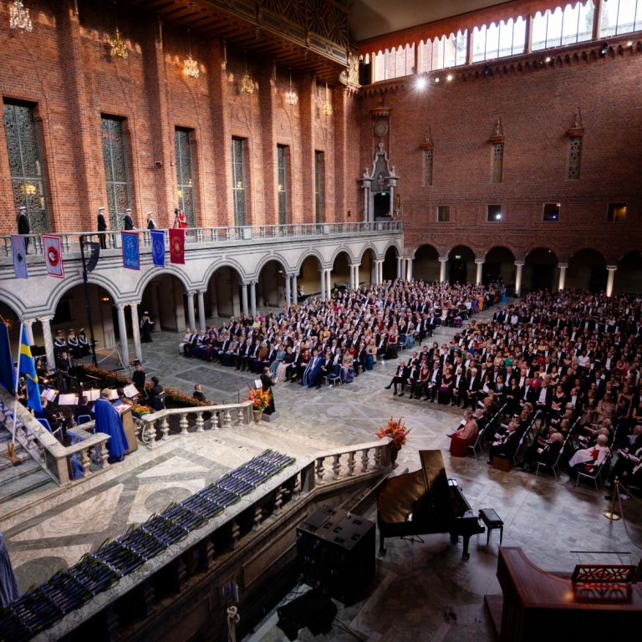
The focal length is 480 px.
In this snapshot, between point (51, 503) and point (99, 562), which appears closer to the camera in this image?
point (99, 562)

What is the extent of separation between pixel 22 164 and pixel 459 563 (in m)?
20.2

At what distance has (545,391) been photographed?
12750 millimetres

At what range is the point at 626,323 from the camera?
19906mm

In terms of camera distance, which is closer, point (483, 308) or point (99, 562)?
point (99, 562)

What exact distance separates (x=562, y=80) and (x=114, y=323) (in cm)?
2904

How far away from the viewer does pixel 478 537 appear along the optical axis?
7973 millimetres

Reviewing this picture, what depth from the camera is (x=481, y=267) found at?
113 ft

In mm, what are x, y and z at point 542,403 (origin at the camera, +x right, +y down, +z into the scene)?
(5729, 2134, 12508)

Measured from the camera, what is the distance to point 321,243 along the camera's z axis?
29453 millimetres

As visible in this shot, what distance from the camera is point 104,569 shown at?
5125 mm

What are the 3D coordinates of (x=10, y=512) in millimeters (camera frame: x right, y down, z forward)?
(-4335, 2666, 6738)

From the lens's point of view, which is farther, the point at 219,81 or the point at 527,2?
the point at 527,2

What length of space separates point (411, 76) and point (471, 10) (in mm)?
5172

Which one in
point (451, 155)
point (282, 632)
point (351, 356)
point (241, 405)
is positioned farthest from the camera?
point (451, 155)

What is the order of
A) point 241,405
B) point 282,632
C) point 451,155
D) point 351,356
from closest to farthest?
point 282,632 < point 241,405 < point 351,356 < point 451,155

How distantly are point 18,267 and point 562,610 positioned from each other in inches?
619

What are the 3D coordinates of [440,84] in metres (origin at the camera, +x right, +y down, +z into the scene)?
(8.16, -16.23, 33.06)

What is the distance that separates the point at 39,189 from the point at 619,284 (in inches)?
1323

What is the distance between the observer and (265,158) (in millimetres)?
28562

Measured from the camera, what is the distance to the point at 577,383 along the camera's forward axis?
12.5m

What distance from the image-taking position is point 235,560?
6.18m

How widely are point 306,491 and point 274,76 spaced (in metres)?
26.5
